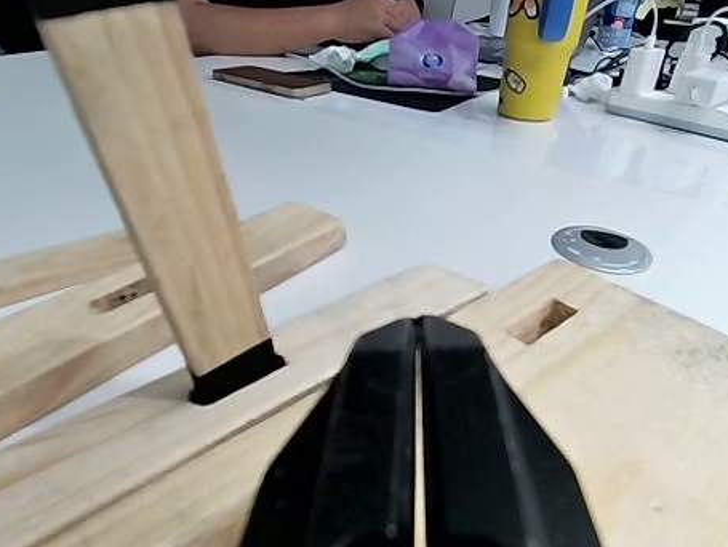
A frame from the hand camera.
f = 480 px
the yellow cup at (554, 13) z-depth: 47.7 cm
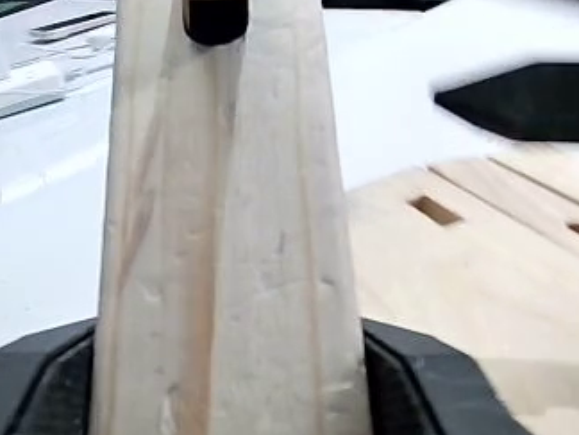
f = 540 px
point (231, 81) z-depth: 10.4 cm
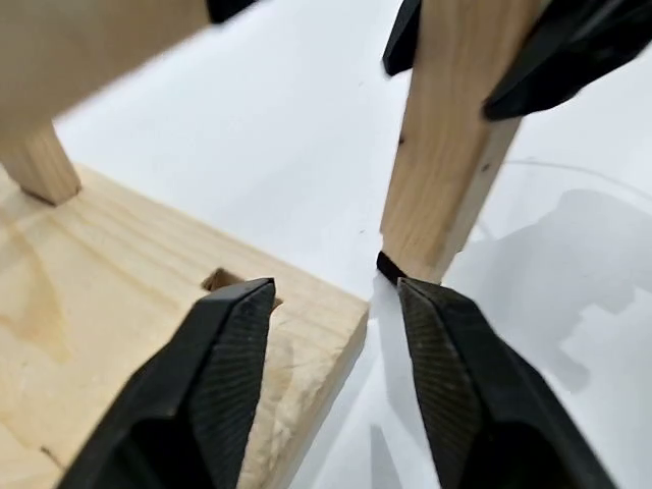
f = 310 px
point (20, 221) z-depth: 16.3 cm
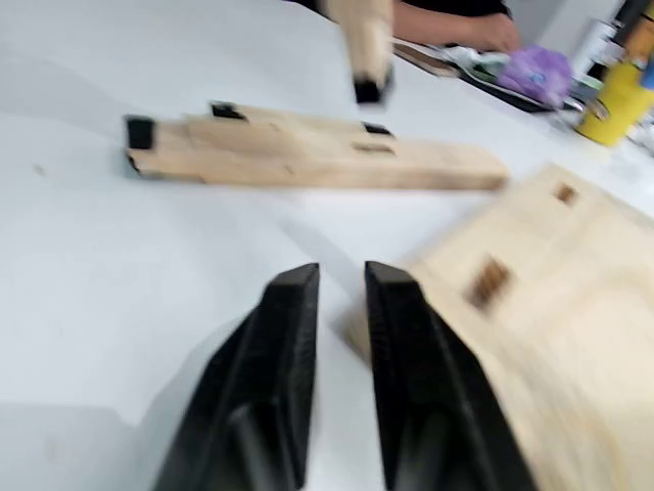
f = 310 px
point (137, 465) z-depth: 7.7 cm
